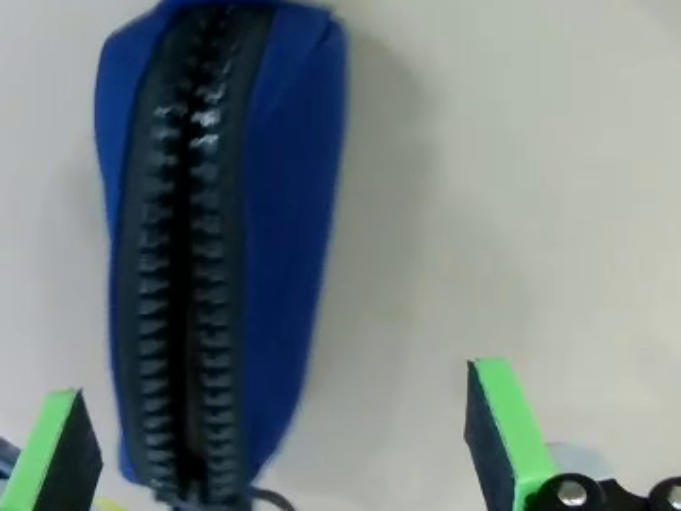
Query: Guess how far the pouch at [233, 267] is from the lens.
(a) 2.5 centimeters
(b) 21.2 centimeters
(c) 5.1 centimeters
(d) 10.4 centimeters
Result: b
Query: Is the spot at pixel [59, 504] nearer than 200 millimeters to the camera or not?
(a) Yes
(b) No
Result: a
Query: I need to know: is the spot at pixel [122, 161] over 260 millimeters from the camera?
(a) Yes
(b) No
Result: b
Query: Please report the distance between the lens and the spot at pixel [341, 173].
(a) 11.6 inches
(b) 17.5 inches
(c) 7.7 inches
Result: a
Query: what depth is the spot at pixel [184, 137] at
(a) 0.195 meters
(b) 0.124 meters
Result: a
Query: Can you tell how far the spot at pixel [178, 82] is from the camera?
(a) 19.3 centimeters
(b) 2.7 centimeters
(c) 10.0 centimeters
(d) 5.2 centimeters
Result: a
